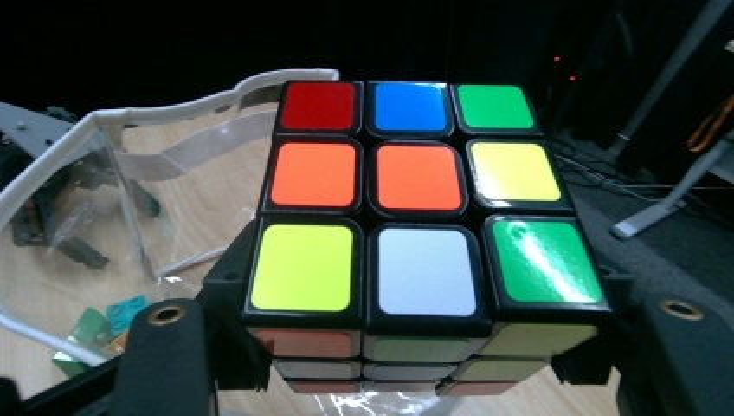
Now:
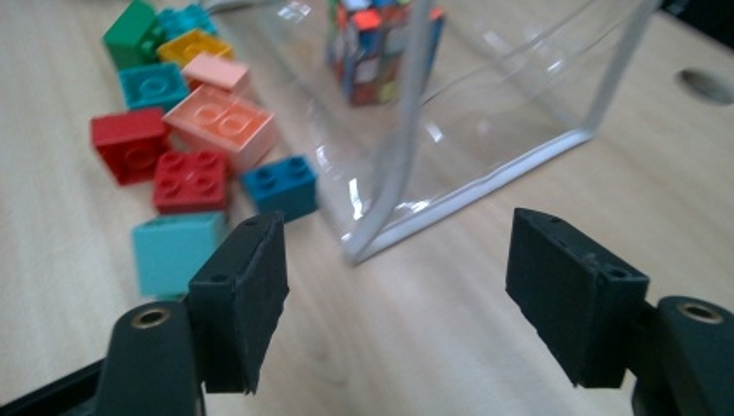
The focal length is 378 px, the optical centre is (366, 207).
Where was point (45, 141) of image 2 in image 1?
out of view
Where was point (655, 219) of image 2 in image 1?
out of view
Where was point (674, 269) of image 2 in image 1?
out of view
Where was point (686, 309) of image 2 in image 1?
on the gripper
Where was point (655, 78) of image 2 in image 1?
hidden
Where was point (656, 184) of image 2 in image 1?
out of view
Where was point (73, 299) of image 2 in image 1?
out of view
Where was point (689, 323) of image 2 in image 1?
on the gripper
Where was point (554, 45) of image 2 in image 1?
hidden
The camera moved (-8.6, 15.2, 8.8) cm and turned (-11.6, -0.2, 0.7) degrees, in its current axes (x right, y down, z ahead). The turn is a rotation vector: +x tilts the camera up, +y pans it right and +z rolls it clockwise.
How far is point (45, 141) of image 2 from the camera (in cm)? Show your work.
Match in image 1: out of view, so can't triangulate
Estimated depth ~ 20.7 cm
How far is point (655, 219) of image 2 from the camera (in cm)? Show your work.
Match in image 1: out of view, so can't triangulate
Estimated depth ~ 23.2 cm
